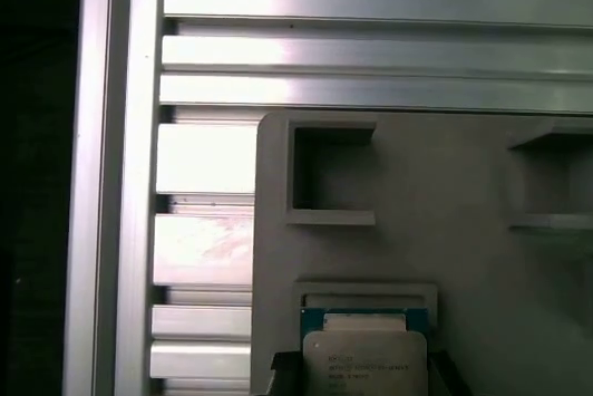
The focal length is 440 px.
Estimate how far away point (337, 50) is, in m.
0.199
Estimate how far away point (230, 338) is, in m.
0.193
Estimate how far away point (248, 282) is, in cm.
19.4
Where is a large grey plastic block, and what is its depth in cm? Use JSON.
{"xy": [579, 174], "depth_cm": 18.2}
